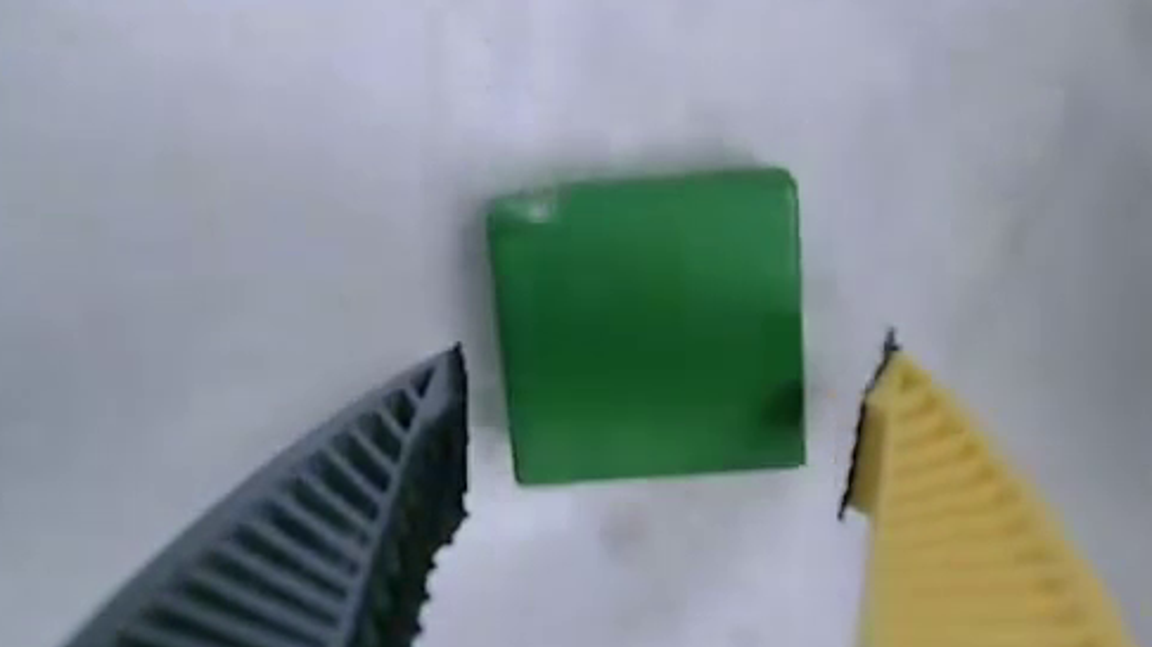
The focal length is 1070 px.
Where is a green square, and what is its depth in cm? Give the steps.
Pixel: (648, 323)
Endpoints: (494, 337), (801, 316)
Size in pixels = sqrt((801 - 494)**2 + (337 - 316)**2) = 308 px
Actual size ~ 3.6 cm
Distance from the camera = focal length * actual size / size in pixels = 1070 * 3.6 / 308 = 12.5 cm
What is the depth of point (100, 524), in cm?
14.2
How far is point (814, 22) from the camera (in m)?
0.122
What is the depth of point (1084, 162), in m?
0.124
